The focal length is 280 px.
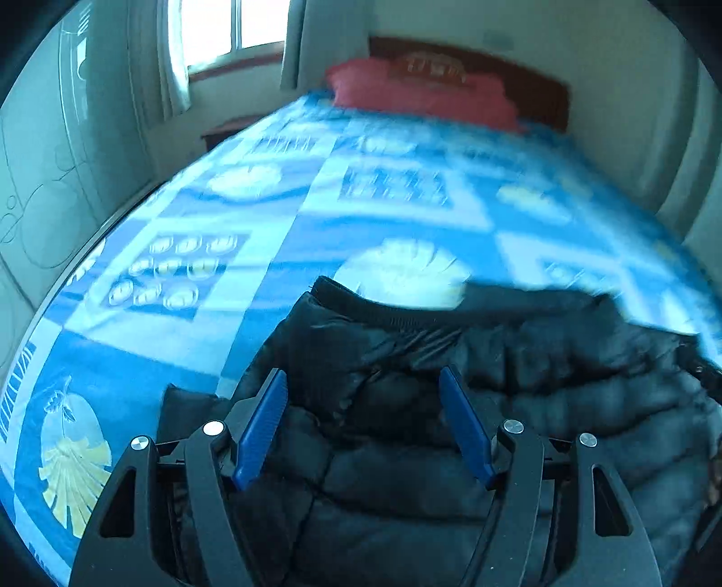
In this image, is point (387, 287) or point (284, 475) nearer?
point (284, 475)

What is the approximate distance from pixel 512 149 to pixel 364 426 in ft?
2.839

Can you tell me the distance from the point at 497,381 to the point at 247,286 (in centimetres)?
21.6

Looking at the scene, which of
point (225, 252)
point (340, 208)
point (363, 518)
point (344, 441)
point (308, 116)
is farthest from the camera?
point (308, 116)

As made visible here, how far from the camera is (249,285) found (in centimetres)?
23.4

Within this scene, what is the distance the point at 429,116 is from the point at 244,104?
1129 millimetres

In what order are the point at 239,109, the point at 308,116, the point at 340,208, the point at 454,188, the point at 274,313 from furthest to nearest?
the point at 239,109
the point at 308,116
the point at 454,188
the point at 340,208
the point at 274,313

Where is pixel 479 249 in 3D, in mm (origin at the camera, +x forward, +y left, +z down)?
(293, -131, -61)

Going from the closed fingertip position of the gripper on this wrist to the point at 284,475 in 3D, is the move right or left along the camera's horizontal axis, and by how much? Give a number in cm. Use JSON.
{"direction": "left", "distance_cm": 4.2}

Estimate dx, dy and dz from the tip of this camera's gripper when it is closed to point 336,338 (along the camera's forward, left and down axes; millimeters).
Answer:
(23, 15, -15)

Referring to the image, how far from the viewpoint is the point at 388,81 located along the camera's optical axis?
2.790 feet

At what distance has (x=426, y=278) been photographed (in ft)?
0.835

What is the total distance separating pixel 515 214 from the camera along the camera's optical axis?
0.361m

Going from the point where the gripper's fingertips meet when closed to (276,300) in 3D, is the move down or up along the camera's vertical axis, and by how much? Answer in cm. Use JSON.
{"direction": "up", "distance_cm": 3.7}

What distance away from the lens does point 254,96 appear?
1.180m

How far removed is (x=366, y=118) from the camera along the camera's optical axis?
0.759m

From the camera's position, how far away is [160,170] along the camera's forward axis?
4.926 ft

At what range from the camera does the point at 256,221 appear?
0.312 m

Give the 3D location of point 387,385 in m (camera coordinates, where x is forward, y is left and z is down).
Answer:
(0.149, -0.013, 0.046)

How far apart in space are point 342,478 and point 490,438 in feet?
0.295

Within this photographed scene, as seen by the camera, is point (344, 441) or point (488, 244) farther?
point (488, 244)

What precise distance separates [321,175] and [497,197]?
0.955ft

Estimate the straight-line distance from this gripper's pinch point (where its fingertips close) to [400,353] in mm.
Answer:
35

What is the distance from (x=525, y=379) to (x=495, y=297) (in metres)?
0.078

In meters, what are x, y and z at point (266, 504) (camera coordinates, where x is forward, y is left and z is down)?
(0.105, 0.050, 0.102)

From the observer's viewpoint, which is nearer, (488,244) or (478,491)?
(478,491)

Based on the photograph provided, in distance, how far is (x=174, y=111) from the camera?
1.085 meters
